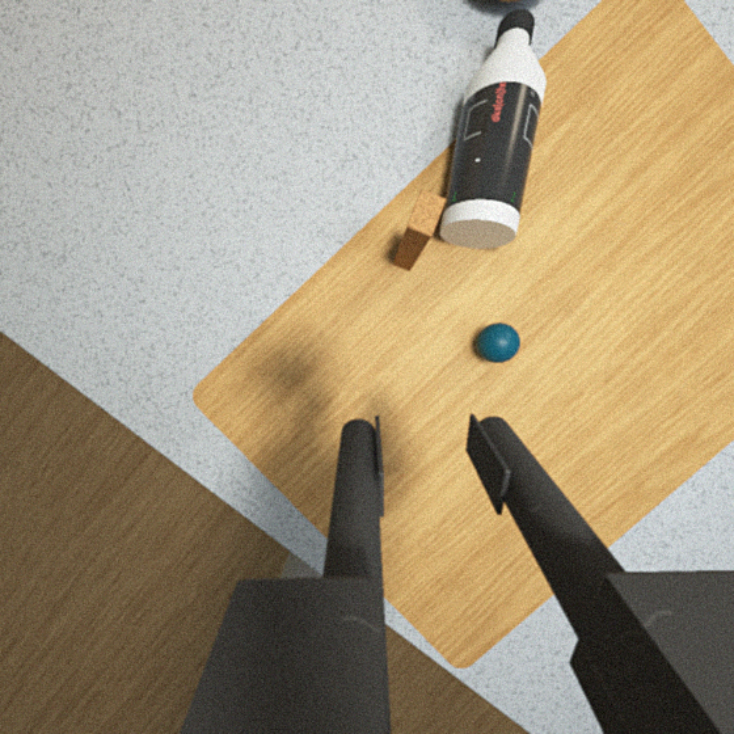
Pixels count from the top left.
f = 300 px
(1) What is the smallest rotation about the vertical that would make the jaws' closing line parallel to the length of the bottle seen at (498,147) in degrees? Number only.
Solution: 79
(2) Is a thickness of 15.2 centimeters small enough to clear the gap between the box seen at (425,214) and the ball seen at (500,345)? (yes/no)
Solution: No.
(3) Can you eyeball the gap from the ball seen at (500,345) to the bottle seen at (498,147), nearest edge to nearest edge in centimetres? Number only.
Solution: 7.2
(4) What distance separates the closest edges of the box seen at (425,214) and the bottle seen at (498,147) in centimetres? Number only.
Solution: 1.4
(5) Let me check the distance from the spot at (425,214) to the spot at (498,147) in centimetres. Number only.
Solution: 9.8
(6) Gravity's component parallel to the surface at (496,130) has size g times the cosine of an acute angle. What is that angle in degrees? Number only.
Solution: 73
